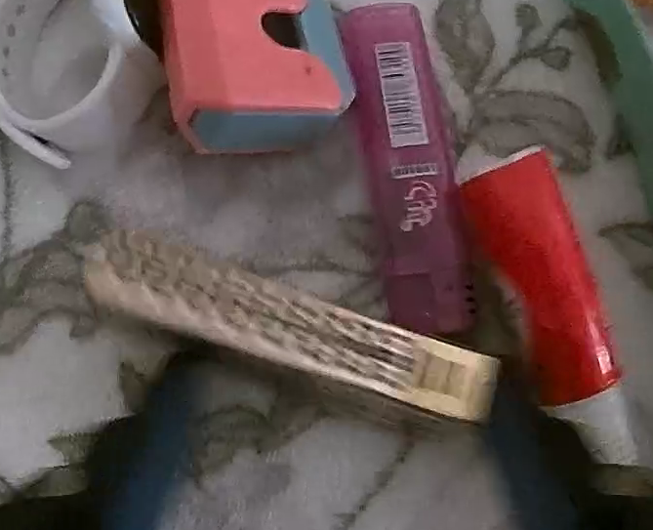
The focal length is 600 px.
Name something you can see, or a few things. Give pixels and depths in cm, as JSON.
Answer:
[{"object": "purple lighter", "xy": [414, 148], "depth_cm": 12.7}, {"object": "gold patterned bar", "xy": [295, 323], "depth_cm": 11.2}, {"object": "red tube", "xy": [530, 265], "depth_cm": 11.3}, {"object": "pink-and-blue toy", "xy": [236, 29], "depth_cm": 11.2}, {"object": "white watch", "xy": [52, 59], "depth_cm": 13.7}]

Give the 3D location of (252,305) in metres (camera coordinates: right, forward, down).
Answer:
(-0.014, 0.112, 0.008)

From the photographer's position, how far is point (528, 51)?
146mm

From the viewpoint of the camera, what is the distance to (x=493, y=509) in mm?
124

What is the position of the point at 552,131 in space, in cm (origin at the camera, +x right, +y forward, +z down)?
(5.7, 14.2, -3.3)

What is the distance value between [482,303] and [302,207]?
0.04 metres

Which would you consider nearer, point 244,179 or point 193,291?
point 193,291

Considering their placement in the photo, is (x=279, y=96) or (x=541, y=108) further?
(x=541, y=108)

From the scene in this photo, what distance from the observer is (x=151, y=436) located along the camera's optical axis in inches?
3.68

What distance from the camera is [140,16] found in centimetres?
11.2

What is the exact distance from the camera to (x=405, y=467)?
0.12m

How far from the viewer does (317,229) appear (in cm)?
13.3

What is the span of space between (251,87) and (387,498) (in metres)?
0.09

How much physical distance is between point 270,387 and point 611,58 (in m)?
0.12

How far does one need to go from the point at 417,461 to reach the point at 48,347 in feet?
0.28

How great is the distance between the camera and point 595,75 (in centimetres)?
14.6

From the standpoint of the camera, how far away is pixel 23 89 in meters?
0.13
